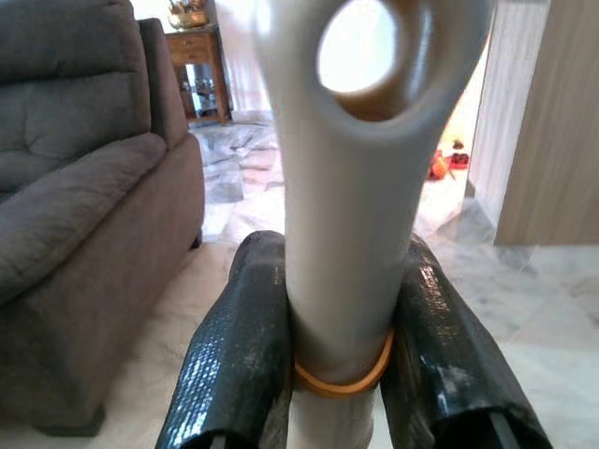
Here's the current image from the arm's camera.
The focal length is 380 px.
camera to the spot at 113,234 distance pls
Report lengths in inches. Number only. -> 35.2
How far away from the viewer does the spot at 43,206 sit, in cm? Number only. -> 82.7
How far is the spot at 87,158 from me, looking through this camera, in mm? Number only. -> 979
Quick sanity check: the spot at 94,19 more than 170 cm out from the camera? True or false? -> false
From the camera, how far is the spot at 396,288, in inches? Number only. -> 2.5
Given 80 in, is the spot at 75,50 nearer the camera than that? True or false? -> true
